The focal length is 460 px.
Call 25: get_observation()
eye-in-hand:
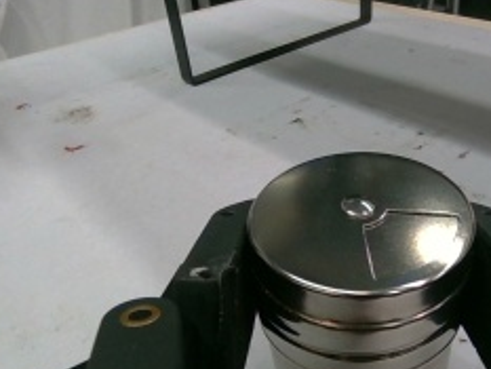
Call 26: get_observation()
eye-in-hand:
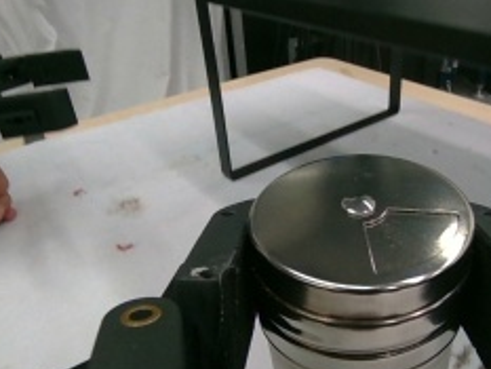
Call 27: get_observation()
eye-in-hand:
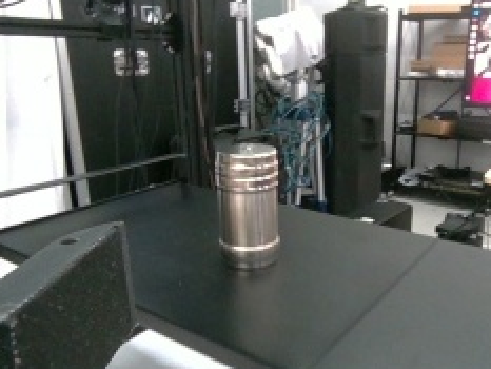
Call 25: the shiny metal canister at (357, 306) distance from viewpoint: 6.2cm.
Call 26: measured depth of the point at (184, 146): 45.0cm.
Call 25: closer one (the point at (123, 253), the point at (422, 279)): The point at (422, 279).
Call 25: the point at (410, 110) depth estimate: 28.4cm.
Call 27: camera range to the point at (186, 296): 28.1cm.
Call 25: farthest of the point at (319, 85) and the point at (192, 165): The point at (319, 85).
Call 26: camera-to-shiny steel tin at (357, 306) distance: 6.3cm.
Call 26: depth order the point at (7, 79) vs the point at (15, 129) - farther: The point at (7, 79).
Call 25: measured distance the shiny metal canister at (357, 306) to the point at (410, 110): 24.8cm.
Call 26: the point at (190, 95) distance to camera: 64.5cm.
